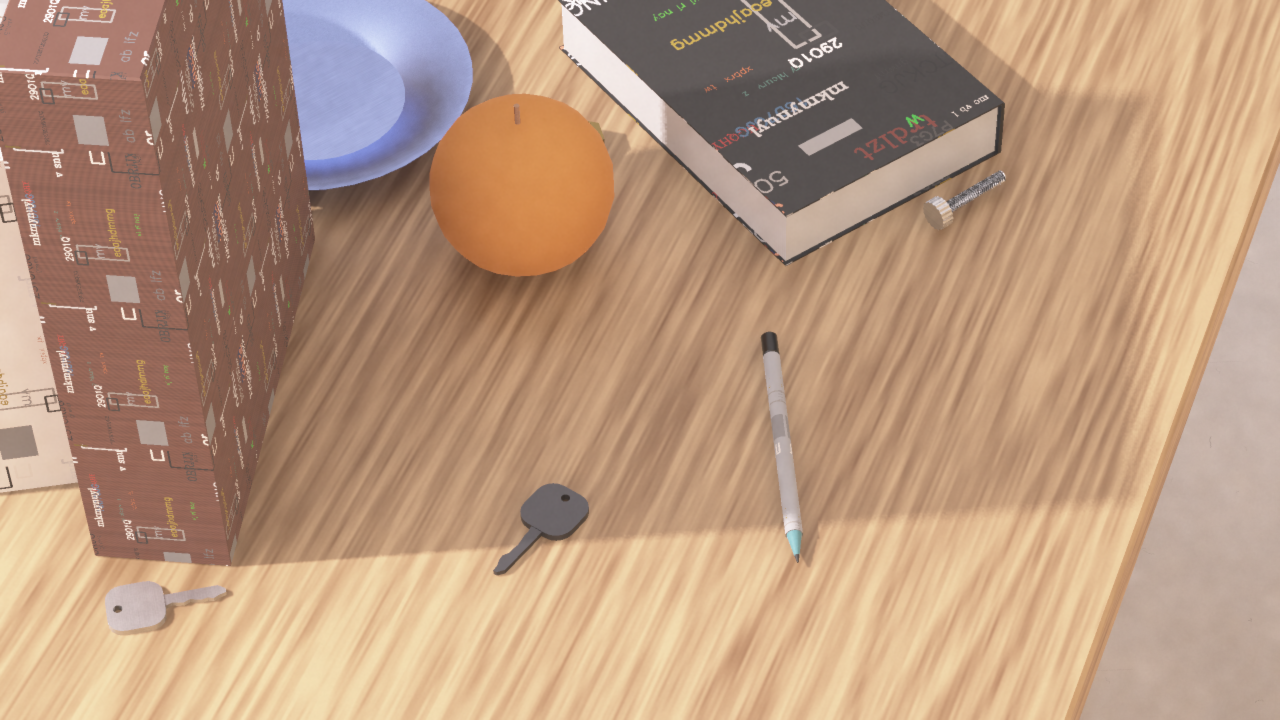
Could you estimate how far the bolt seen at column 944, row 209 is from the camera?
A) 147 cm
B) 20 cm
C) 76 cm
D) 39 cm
A) 147 cm
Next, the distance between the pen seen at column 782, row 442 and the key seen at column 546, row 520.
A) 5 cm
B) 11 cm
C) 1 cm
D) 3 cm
B) 11 cm
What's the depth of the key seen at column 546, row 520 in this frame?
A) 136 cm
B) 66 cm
A) 136 cm
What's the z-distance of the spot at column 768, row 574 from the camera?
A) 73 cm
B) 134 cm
B) 134 cm
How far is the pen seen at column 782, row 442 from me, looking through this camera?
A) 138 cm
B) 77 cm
A) 138 cm
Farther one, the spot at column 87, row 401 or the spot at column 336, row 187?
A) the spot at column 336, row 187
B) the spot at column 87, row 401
A) the spot at column 336, row 187
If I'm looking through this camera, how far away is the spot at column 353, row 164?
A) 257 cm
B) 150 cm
B) 150 cm
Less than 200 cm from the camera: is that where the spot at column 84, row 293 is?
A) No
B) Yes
B) Yes
